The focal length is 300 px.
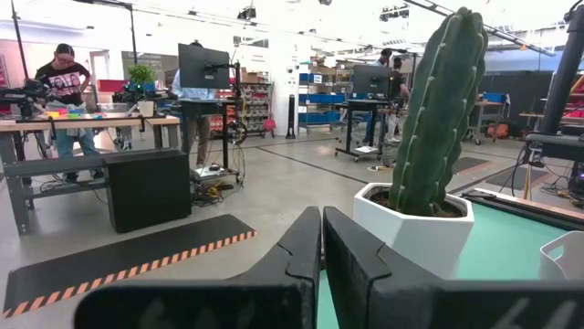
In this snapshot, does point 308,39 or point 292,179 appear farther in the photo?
point 308,39

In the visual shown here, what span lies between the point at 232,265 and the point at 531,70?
20.596 ft

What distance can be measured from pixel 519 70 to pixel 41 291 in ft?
23.382

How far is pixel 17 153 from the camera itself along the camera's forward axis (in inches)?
85.06

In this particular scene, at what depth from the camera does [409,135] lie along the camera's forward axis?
0.331m

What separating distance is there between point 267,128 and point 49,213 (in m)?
4.044

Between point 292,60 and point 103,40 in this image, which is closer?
point 103,40

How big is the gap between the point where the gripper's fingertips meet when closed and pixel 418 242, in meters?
0.240

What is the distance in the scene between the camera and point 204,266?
1.904 m

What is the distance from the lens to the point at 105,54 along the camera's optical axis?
15.969ft

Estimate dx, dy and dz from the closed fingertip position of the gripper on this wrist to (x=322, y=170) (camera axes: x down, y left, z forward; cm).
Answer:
(2.0, -37.7, 400.3)

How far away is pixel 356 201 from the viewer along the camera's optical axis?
352 mm

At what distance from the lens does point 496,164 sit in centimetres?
432.8

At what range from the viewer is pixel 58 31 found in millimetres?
4561

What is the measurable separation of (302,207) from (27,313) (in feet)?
6.643

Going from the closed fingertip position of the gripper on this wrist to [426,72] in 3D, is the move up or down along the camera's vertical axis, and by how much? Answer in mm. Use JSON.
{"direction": "up", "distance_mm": 119}

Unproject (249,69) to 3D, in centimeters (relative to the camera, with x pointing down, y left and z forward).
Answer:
(-192.5, 88.9, 582.6)

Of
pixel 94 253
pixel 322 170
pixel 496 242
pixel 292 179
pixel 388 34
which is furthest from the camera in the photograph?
pixel 388 34

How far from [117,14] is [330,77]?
12.857 feet

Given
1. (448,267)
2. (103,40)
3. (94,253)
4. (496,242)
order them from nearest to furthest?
(448,267) → (496,242) → (94,253) → (103,40)

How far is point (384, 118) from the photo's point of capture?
4825mm

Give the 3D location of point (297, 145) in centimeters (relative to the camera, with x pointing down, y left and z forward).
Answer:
(-40.8, -4.5, 554.4)

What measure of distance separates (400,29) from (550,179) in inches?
137.97

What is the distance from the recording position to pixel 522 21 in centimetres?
489.5

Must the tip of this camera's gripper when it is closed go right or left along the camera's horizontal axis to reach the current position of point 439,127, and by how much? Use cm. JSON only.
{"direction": "right", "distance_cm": 14.1}

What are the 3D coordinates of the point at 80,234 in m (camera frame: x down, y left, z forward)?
(0.513, 1.643, 2.247)

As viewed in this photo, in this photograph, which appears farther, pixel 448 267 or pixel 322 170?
pixel 322 170
